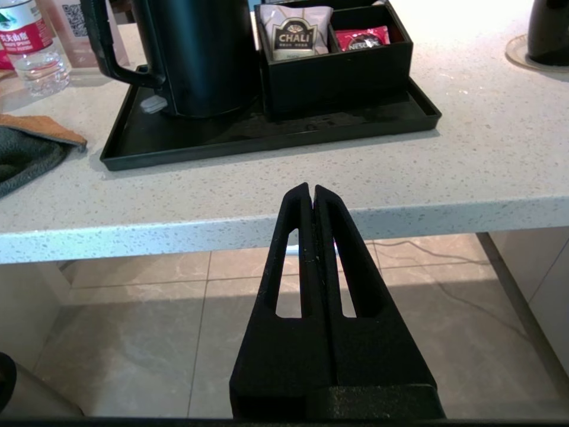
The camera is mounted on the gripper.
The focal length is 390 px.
distance camera to pixel 138,368: 120.6 centimetres
closest to lens, the kettle at 194,53 or pixel 114,407: the kettle at 194,53
pixel 200,341 / pixel 304,29 distance: 105.9 centimetres
